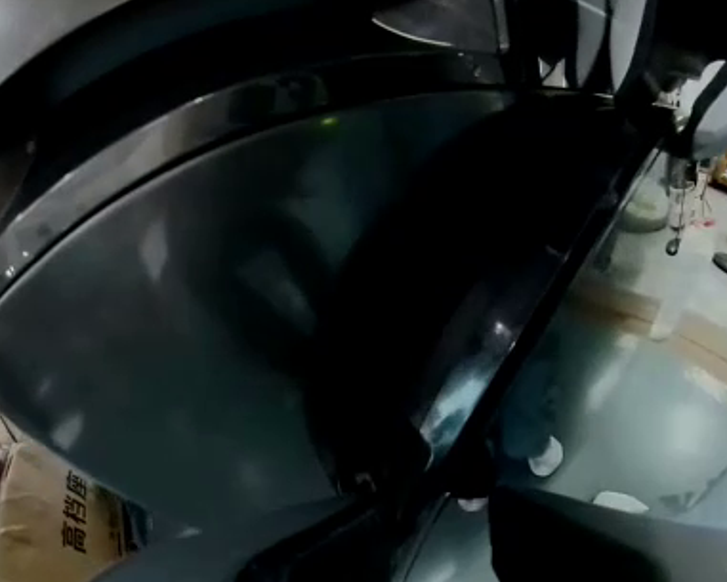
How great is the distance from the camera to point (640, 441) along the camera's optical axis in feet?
1.463

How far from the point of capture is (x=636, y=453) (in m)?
0.430

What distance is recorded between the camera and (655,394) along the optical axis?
1.704 feet

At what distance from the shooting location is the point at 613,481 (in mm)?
405

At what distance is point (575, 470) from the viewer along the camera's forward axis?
1.476 ft

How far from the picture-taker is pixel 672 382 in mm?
528

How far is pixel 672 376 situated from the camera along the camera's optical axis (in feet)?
1.780

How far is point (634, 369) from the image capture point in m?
0.599

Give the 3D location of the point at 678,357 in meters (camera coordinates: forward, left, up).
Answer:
(0.569, -1.013, -0.168)

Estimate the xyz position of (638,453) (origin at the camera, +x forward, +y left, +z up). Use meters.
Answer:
(0.428, -0.673, -0.386)

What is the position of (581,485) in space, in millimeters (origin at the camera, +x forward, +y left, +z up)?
(423, -471, -428)

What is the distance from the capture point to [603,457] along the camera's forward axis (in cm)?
45.7
